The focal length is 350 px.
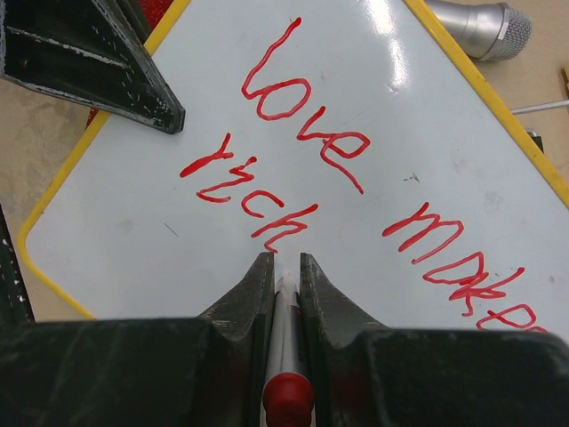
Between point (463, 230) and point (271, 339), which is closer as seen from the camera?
point (271, 339)

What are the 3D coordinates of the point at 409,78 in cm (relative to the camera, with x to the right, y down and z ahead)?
(5.4, -6.4, 15.8)

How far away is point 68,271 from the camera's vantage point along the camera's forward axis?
225mm

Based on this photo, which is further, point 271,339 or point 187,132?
point 187,132

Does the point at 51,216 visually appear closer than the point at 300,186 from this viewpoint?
No

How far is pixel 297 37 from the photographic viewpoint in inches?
6.27

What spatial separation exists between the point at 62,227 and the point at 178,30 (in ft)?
0.455

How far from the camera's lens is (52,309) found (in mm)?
277

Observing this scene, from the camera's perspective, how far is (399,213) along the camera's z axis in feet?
0.600

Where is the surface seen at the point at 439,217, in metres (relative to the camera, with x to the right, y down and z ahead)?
(0.077, -0.001, 0.180)

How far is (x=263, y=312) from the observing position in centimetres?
8.7

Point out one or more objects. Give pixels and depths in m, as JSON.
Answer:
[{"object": "red-capped marker", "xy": [286, 355], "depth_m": 0.084}]

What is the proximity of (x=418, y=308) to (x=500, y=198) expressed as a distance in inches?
2.95

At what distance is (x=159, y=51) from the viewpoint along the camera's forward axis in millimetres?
170

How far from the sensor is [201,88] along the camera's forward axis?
0.175 m

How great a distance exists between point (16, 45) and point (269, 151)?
123mm

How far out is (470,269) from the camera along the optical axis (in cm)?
18.8

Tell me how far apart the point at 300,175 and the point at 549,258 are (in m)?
0.136
